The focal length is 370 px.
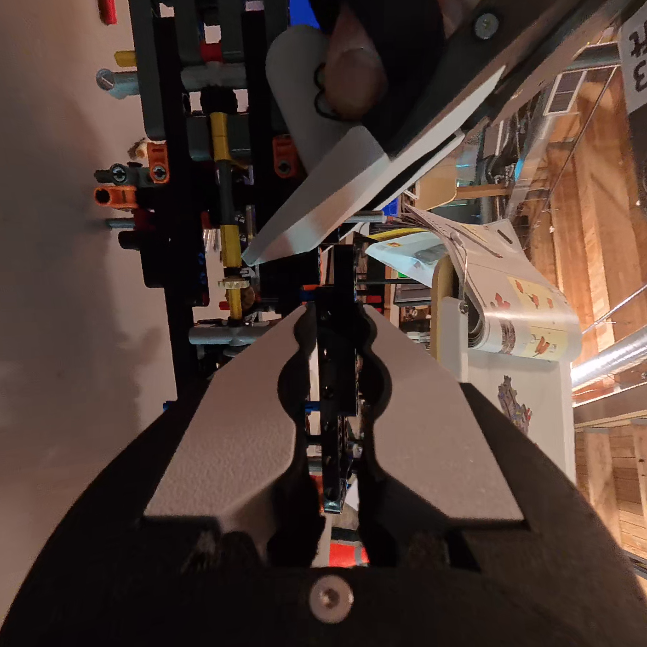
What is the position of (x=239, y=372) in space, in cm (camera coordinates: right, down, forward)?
(-2.2, 1.3, 9.6)

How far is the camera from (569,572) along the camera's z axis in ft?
0.173

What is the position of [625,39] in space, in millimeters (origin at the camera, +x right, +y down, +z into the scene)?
(113, -105, 141)

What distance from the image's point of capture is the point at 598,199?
184.26 inches

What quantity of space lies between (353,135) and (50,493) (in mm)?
168

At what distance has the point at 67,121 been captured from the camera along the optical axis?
0.505 ft

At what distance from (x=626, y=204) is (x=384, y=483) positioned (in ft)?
19.457

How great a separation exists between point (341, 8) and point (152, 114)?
0.076m

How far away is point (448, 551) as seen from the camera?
0.059 metres

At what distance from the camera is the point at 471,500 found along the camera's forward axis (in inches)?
2.51

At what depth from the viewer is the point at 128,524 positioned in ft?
0.200

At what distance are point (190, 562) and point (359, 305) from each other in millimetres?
91

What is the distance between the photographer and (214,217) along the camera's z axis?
15.6cm

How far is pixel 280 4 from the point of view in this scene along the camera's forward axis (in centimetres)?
13.5

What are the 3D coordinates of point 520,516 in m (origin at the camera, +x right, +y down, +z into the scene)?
(0.034, 0.034, 0.061)

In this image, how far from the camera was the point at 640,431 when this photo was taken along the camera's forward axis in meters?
3.786
